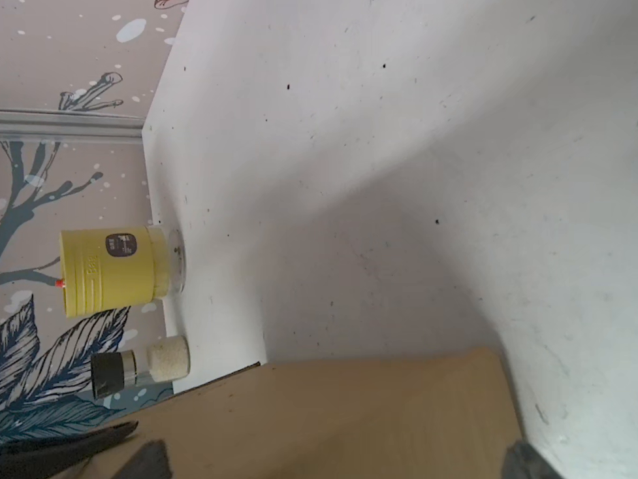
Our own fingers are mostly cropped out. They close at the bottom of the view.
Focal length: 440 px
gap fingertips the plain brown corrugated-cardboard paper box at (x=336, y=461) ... 2.9 inches.
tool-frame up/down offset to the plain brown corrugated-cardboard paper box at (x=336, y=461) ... Down: 2.3 inches.
